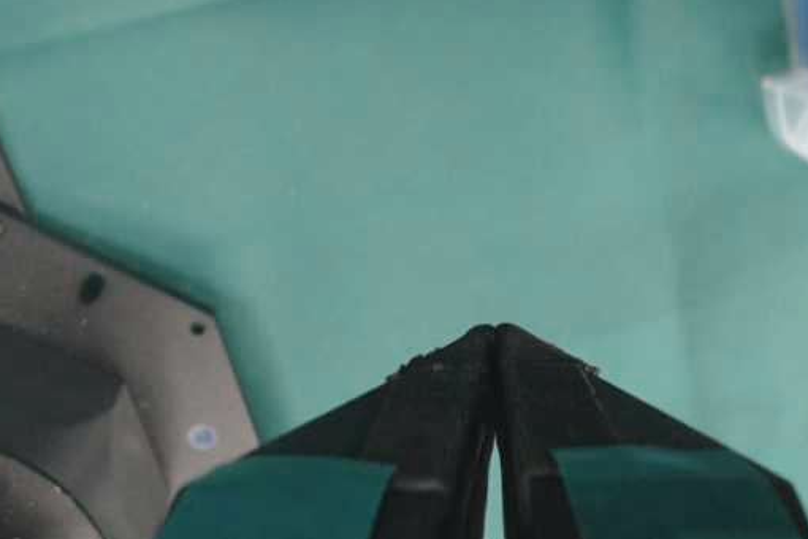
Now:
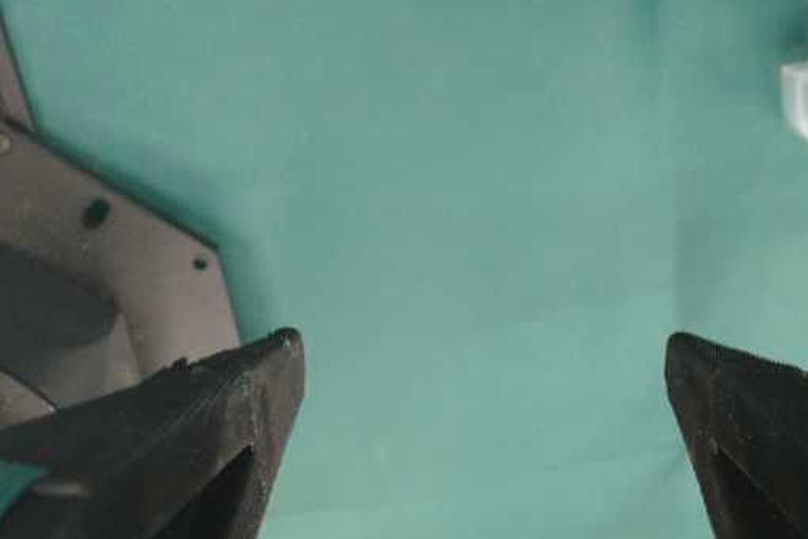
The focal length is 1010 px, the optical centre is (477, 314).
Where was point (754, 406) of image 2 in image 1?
on the gripper
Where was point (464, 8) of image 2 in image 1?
[437, 53]
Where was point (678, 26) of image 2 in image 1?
[653, 49]
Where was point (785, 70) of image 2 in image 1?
[765, 83]
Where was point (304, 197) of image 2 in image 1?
[296, 253]
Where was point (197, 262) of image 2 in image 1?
[195, 327]
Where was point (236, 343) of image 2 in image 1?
[241, 404]
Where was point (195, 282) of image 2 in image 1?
[195, 348]
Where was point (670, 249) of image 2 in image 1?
[669, 272]
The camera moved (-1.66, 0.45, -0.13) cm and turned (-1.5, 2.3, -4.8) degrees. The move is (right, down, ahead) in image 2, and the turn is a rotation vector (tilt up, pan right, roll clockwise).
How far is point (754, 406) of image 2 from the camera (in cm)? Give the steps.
In image 1: it moves with the camera, so can't triangulate
Estimated depth ≈ 12.3 cm
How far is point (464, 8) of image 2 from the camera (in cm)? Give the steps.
In image 1: (437, 53)
Lens distortion: small
Corrected for the turn = (437, 53) rotated by (1.5, -2.3, 4.8) degrees = (419, 20)
Parallax in x = 419 - 464 = -45 px
Pixels from centre = 419 - 477 = -58 px
Depth = (focal length × move right - pixels from centre × move ahead) / parallax = (1010 × (-1.66) - (-58) × (-0.13)) / (-45) = (-1676.6 - 7.54) / (-45) = -1684.14 / (-45) = 37.4 cm
